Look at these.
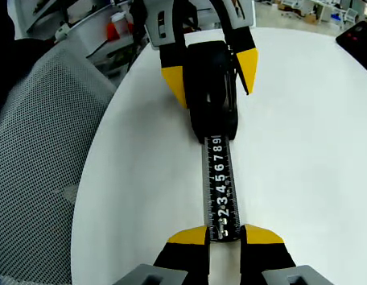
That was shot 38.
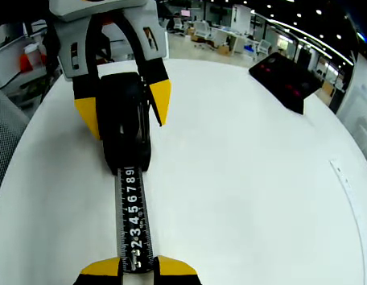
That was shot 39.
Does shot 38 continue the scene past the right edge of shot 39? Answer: no
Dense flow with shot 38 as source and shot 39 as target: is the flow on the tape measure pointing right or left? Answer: left
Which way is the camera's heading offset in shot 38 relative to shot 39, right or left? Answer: left
